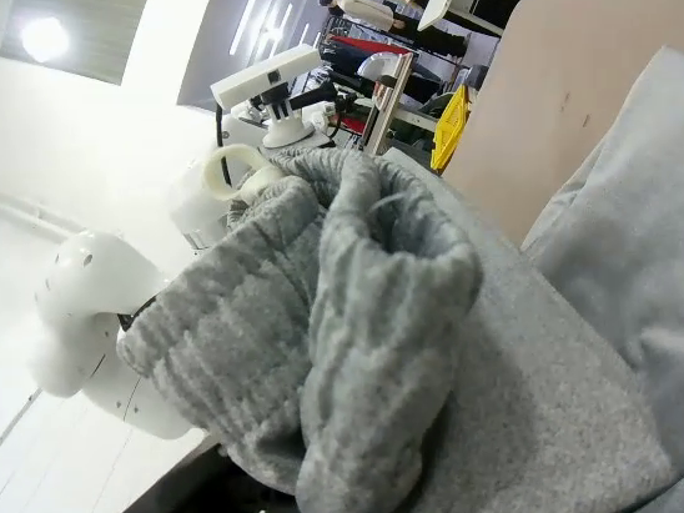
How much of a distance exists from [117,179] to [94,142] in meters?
0.464

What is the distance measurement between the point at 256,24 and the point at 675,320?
597.0cm

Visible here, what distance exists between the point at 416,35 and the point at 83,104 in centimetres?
359.5

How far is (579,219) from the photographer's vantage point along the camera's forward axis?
0.303m

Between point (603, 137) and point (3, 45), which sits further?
point (3, 45)

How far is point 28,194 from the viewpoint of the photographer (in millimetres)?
4198

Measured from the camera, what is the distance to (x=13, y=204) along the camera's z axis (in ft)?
13.798

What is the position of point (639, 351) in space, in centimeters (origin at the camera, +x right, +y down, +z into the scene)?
(16.8, 5.4, 21.3)

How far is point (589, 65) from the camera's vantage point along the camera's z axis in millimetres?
359

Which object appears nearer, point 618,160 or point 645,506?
point 645,506

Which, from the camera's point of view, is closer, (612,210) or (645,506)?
(645,506)

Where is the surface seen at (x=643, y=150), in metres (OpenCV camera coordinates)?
(0.207, -0.074, 0.257)

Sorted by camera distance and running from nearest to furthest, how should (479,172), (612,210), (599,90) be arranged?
(612,210), (599,90), (479,172)

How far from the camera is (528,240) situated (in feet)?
1.234

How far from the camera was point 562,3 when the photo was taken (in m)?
0.449

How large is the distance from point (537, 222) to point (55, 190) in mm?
5127

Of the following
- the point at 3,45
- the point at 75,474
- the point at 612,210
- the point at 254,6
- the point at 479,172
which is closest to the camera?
the point at 612,210

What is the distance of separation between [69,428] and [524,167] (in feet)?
11.989

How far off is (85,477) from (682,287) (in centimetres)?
356.3

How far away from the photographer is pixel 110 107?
3.930m

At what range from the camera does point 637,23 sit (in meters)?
0.288

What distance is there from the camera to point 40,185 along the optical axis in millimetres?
4184

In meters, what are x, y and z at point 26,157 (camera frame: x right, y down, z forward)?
(-3.486, -1.085, 4.048)
